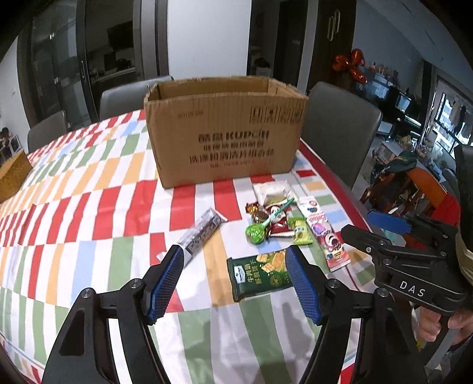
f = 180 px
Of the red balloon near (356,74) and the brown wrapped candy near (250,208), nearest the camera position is the brown wrapped candy.
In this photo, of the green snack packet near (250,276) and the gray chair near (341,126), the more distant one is the gray chair.
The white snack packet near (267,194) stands 2.5 centimetres high.
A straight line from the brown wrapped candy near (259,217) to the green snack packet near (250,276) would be 8.2 centimetres long.
